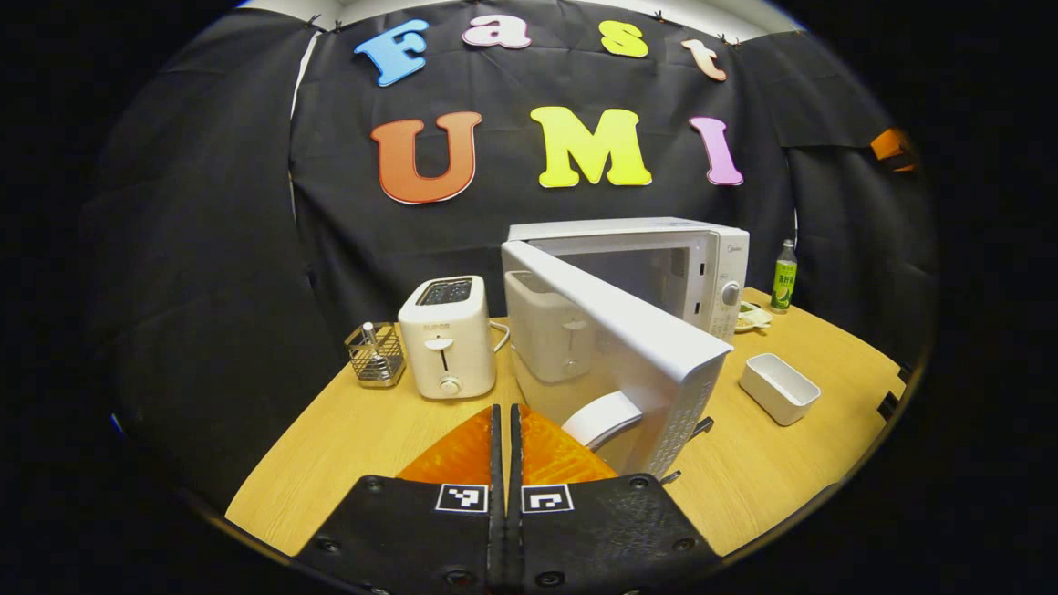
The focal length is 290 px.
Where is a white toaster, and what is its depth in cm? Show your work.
Pixel: (447, 337)
Opposite edges: (405, 347), (489, 332)
Size in pixels = sqrt((489 - 405)^2 + (347 - 332)^2) = 85 px
Real size ≈ 11.8 cm
Depth = focal length * real size / size in pixels = 290 * 11.8 / 85 = 40.3 cm
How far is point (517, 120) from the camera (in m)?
0.709
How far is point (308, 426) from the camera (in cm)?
30.3
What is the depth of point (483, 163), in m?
0.726
